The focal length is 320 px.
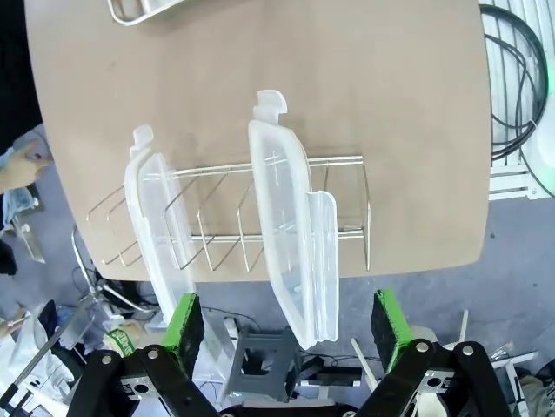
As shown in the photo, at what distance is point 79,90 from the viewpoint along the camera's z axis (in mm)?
350

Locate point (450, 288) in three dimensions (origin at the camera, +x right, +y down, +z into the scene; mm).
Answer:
(838, 388, 1341)

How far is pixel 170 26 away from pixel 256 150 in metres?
0.178

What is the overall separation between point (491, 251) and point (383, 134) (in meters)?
1.294

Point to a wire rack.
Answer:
(347, 235)

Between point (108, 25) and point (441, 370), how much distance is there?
0.445 meters

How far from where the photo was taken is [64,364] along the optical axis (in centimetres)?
178.2

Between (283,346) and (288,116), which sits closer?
(288,116)

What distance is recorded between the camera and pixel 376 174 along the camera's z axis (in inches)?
13.03

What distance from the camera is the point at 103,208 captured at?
42.4 centimetres

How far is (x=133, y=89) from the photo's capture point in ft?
1.108

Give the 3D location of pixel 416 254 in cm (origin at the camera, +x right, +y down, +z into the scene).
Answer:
(17.2, 5.7, 36.3)

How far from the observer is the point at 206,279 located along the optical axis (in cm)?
43.6

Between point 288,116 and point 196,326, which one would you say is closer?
point 196,326

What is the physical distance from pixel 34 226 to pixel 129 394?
2421mm

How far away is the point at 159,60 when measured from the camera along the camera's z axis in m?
0.318

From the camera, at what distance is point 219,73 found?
0.314m

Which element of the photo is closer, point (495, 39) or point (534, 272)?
point (495, 39)
